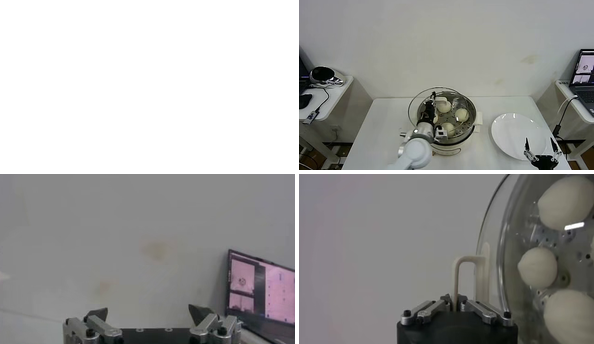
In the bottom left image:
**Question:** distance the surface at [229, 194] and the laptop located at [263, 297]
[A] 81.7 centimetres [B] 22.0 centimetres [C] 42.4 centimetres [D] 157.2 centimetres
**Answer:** [C] 42.4 centimetres

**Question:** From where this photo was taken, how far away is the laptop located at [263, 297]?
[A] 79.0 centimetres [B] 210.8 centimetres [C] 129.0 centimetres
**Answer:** [A] 79.0 centimetres

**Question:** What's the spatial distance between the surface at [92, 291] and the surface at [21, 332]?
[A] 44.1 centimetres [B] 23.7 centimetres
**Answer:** [B] 23.7 centimetres

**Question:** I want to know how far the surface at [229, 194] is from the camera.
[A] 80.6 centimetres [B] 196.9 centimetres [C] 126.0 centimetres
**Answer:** [A] 80.6 centimetres

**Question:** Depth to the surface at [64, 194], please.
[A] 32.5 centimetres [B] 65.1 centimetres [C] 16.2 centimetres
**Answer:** [B] 65.1 centimetres

